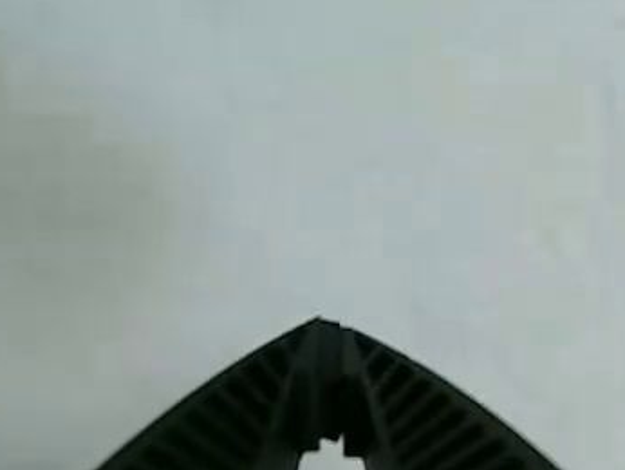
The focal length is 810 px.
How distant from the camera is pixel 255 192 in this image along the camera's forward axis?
0.179 m

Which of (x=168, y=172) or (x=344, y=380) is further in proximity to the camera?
(x=168, y=172)

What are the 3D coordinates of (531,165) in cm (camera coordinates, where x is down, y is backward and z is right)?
(-1.5, -17.1, 4.7)

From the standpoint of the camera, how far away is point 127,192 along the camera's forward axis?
0.182 meters

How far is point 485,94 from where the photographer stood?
0.170 meters

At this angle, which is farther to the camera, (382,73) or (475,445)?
(382,73)

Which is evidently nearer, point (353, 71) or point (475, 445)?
point (475, 445)

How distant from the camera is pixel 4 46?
6.97 inches

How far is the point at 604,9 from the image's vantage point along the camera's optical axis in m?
0.163

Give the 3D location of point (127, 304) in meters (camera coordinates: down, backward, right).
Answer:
(0.016, -0.189, -0.042)

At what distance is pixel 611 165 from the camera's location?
0.169 meters

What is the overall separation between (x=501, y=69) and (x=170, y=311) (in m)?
0.091

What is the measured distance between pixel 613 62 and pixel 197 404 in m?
0.112

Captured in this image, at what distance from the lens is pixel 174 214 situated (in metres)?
0.182

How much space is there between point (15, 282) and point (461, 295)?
100 mm

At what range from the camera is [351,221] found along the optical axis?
0.178 metres

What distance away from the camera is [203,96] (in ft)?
0.575

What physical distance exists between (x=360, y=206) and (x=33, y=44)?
7.6cm

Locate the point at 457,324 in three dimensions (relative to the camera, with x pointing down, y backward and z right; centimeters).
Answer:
(2.0, -18.2, 3.3)

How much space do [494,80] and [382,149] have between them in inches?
1.09
